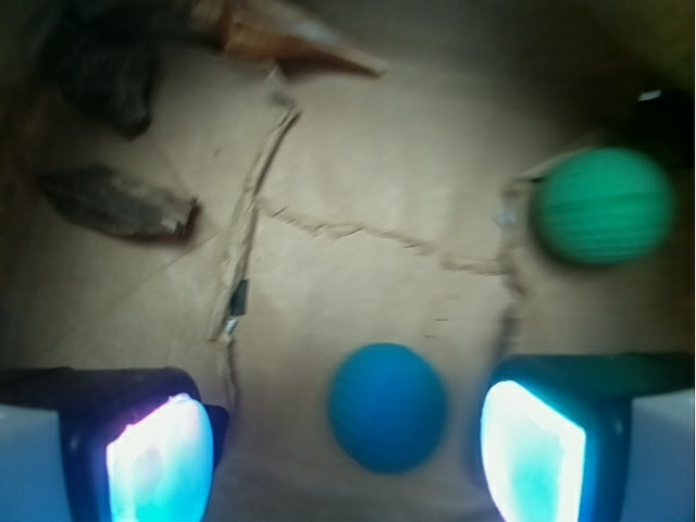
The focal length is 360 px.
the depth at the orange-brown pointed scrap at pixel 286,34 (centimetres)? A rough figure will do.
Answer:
13
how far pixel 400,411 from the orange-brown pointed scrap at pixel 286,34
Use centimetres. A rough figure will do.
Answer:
13
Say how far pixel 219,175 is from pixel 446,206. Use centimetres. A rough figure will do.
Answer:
9
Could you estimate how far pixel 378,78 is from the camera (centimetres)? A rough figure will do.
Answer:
14
